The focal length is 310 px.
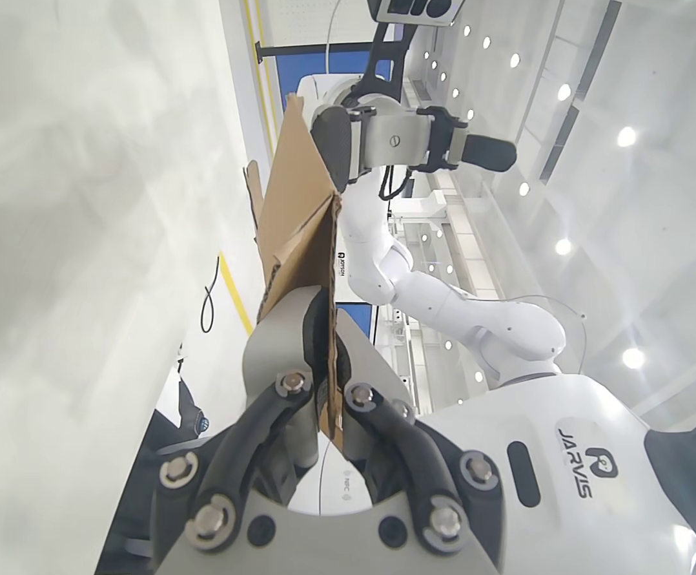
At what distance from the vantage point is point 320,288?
12.6 centimetres

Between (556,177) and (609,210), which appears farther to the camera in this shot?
(556,177)

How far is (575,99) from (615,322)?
3.11 m

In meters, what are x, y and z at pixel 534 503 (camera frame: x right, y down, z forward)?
(0.202, 0.232, 0.312)

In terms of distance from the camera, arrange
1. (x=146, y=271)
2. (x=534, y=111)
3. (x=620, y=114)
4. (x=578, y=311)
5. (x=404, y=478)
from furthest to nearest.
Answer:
1. (x=534, y=111)
2. (x=578, y=311)
3. (x=620, y=114)
4. (x=146, y=271)
5. (x=404, y=478)

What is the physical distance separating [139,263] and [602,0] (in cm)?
610.4

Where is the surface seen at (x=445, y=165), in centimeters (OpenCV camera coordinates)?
(7.9, -9.8, 26.1)

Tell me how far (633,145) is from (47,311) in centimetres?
535.6

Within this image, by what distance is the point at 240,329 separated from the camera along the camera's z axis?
2.15m

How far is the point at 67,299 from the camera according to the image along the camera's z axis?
201 millimetres

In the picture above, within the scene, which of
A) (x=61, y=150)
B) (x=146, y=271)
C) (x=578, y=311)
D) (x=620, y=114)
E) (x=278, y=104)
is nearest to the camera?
(x=61, y=150)

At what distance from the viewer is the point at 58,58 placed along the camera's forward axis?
18.8cm

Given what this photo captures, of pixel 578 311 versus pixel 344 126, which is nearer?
pixel 344 126

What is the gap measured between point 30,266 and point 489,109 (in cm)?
729.4

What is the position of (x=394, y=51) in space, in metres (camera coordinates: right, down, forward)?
(0.041, -0.208, 0.282)

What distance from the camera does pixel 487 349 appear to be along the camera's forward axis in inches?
21.82

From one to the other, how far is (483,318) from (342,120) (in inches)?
17.60

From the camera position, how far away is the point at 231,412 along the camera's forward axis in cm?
197.4

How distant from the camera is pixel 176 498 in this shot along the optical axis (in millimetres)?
59

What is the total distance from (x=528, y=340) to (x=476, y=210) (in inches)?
255.09

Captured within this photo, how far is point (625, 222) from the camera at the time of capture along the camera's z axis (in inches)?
153.10

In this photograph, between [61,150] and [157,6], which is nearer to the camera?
[61,150]

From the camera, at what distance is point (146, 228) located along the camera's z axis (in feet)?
0.96
